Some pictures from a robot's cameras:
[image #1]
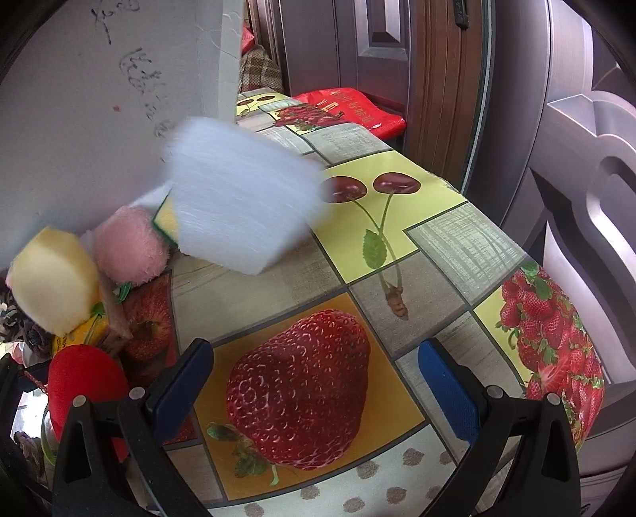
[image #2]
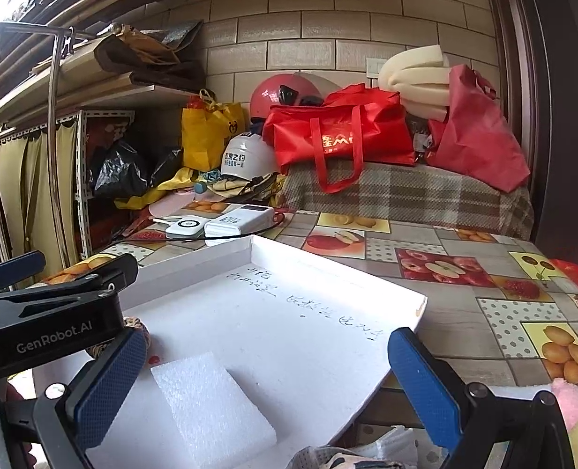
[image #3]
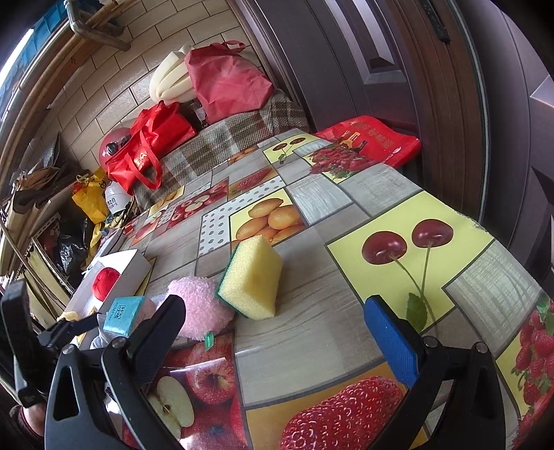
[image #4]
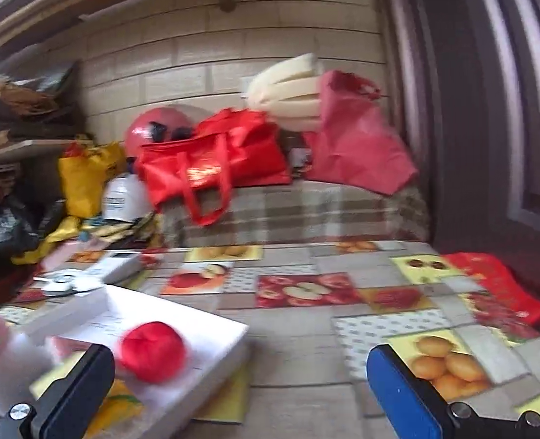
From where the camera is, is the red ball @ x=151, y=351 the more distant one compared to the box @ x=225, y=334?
No
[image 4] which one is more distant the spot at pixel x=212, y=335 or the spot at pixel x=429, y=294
The spot at pixel x=429, y=294
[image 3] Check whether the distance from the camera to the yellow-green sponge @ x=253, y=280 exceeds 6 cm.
Yes
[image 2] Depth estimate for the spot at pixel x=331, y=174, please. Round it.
74 cm
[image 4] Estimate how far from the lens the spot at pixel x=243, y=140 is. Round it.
75 cm
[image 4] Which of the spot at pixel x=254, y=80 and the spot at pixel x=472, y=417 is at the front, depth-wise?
The spot at pixel x=472, y=417
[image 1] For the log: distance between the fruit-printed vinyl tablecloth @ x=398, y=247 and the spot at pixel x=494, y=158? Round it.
36 cm
